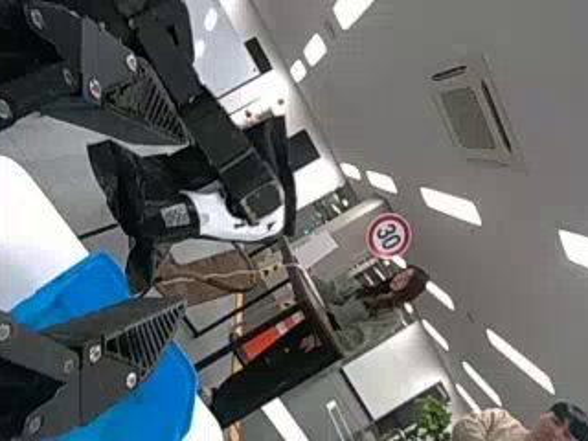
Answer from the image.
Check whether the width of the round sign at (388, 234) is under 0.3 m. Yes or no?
no
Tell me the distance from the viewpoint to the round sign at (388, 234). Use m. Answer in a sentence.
It's about 3.98 m away.
